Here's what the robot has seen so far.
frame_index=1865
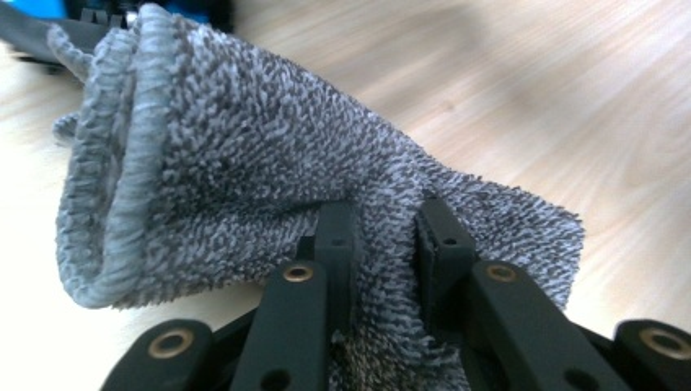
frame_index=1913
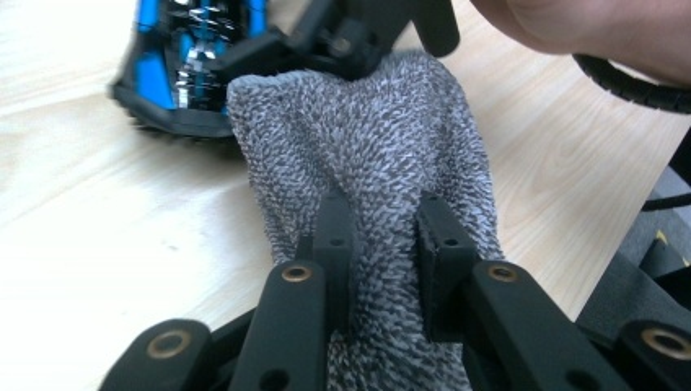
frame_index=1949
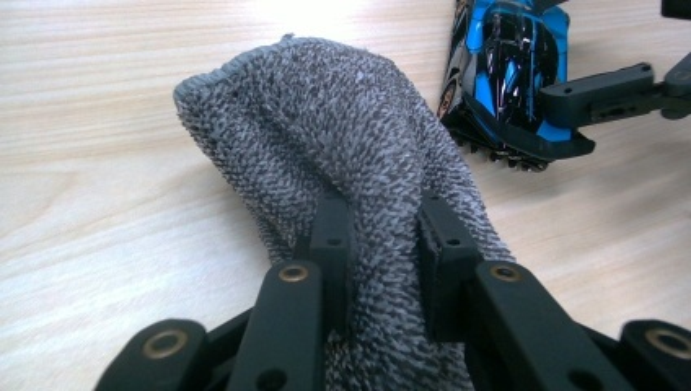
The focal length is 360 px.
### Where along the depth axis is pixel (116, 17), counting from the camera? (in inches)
7.2 inches

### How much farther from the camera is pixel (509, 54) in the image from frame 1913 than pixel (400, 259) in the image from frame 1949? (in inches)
8.5 inches

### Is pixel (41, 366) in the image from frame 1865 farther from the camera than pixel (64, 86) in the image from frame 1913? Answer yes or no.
no

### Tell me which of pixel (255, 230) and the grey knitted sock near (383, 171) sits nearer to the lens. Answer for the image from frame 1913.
the grey knitted sock near (383, 171)

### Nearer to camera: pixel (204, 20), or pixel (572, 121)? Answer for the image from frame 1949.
pixel (572, 121)

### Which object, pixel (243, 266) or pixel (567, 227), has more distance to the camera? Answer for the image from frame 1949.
pixel (567, 227)

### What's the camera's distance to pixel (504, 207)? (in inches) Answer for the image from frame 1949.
7.1 inches

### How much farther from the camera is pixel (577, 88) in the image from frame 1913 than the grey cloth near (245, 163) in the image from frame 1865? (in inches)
9.6 inches

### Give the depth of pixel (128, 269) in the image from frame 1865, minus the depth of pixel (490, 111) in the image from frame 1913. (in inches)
-7.9 inches

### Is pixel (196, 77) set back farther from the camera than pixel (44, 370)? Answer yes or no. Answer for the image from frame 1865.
no

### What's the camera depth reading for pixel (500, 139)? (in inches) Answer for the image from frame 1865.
6.3 inches

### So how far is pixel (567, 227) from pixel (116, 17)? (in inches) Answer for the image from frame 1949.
10.2 inches

